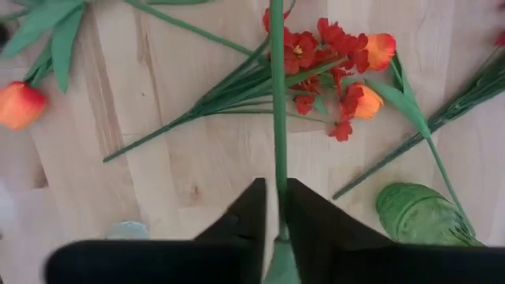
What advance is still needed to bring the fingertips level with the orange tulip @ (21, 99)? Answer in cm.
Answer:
14.2 centimetres
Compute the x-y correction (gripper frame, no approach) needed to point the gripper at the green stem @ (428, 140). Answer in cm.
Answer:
19.4 centimetres to the right and 4.6 centimetres down
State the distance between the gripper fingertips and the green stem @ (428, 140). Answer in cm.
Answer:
27.1 centimetres
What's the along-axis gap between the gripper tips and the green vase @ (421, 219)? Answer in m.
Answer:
0.121 metres
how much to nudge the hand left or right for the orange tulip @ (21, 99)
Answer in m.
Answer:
0.231 metres to the left
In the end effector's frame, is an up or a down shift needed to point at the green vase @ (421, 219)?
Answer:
down
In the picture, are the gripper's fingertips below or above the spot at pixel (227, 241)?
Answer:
above
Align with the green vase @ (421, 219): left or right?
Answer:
right
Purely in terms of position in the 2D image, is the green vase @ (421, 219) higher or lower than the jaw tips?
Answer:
lower
